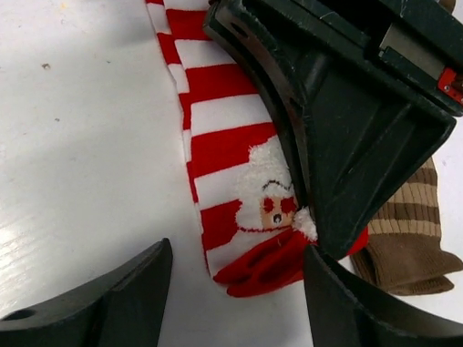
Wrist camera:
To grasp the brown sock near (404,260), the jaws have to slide right.
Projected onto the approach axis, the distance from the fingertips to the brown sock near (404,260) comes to twenty-five millimetres.
